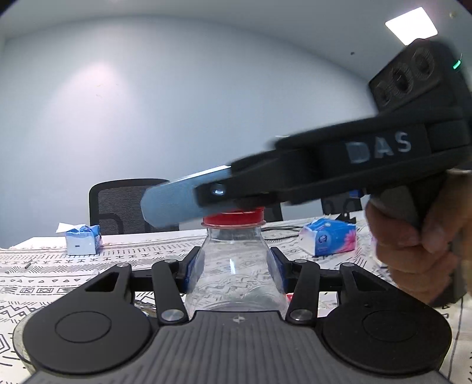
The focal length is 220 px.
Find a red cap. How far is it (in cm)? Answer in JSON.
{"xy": [253, 218], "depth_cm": 10.6}
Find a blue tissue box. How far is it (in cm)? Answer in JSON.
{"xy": [84, 240], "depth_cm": 54.8}
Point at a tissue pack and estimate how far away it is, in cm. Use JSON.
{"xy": [325, 236], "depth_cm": 54.1}
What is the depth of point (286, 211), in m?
2.10
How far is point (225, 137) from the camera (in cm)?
191.1
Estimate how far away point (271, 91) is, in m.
2.10
